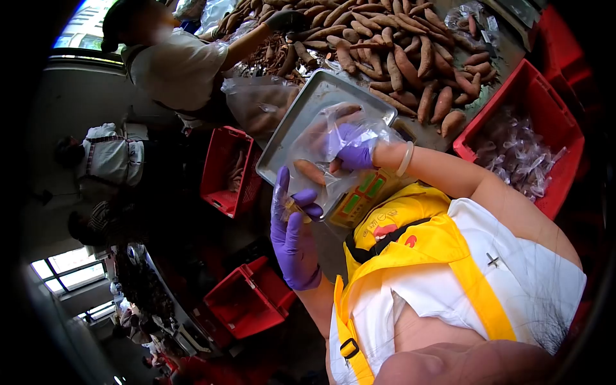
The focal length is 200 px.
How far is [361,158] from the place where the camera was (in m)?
0.361

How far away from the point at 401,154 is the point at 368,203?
8.94 inches

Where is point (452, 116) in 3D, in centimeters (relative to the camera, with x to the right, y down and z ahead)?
(36.9, -21.1, 42.1)

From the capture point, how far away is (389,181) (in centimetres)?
50.9

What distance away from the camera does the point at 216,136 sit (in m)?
1.419

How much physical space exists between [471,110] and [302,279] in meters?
0.657

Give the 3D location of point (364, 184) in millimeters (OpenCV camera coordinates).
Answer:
(117, -20, 498)

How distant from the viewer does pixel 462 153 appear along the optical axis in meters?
0.433

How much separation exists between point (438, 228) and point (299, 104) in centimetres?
44.4

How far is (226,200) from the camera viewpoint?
1515 millimetres

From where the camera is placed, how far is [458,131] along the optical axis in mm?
470

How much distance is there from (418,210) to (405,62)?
402mm

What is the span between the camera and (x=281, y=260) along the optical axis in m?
0.272

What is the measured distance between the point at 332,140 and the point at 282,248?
22.9 cm

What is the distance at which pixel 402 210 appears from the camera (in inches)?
14.60

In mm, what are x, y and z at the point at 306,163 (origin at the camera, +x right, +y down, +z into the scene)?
(-31, -72, 480)

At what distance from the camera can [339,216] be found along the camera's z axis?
527mm

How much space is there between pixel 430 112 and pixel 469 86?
159 mm
